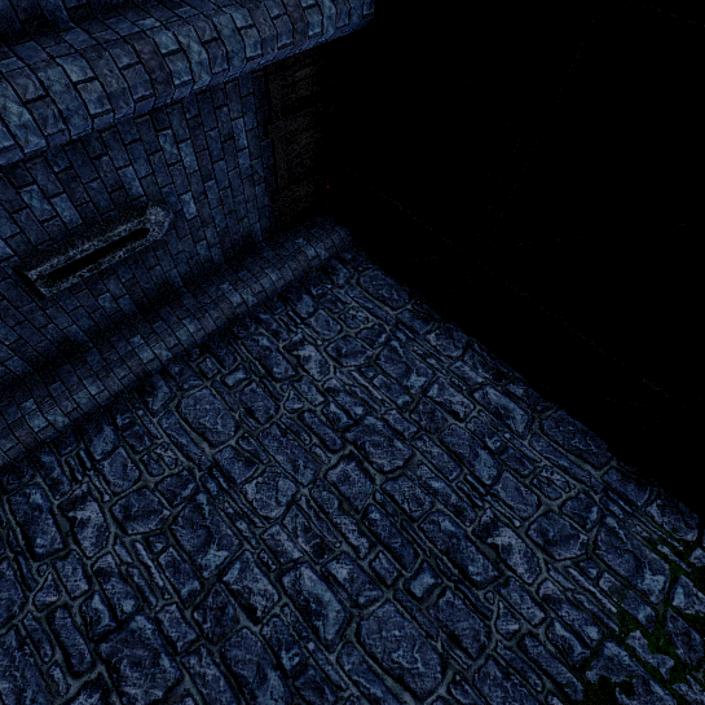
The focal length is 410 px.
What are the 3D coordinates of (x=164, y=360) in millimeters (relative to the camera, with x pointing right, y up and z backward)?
(-2678, -108, -5758)

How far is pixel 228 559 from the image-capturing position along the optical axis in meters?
4.71

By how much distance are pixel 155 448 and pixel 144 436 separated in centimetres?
24

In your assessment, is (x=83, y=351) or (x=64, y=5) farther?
(x=83, y=351)

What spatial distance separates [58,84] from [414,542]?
552cm

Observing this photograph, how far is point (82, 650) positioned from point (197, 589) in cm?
121

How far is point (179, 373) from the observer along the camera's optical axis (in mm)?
5853

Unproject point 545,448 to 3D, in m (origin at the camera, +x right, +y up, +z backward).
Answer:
(2.56, -1.27, -5.70)

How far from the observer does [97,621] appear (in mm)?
4303

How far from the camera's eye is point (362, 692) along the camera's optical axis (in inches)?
166

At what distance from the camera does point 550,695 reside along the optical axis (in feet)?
14.3

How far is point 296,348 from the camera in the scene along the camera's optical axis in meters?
6.21

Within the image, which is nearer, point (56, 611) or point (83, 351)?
point (56, 611)

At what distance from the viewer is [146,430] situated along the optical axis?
5.39m

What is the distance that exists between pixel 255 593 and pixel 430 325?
435cm

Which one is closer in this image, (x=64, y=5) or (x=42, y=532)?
(x=64, y=5)

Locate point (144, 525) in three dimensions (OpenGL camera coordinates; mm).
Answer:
(-2471, -2047, -4806)

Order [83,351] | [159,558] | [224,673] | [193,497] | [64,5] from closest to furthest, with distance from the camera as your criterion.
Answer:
[64,5] → [224,673] → [159,558] → [193,497] → [83,351]

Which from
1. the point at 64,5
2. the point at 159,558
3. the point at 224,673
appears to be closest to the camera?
the point at 64,5

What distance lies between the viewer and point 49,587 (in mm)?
4414

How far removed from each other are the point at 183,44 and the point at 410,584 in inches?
226

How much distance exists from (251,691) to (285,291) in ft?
16.7

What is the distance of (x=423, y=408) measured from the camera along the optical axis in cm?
586
